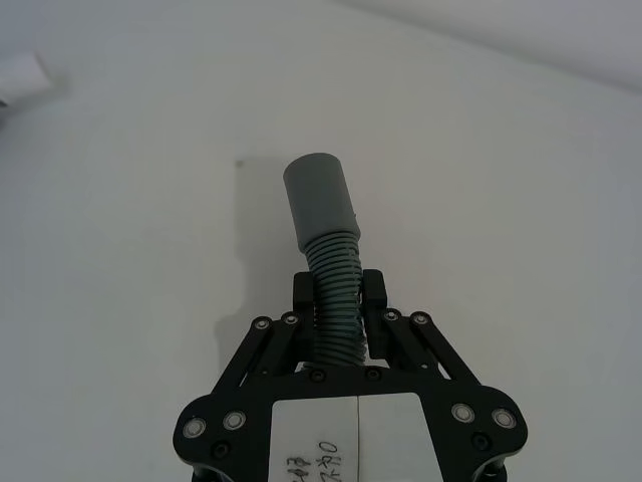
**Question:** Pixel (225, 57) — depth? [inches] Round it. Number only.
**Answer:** 9

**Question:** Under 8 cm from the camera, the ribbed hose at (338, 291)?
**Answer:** no

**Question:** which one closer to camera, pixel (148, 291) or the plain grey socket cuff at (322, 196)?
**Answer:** plain grey socket cuff at (322, 196)

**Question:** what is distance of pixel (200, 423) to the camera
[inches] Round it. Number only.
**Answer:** 4

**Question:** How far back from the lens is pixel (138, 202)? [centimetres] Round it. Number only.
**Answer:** 21

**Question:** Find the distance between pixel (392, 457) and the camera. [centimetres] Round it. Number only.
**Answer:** 8

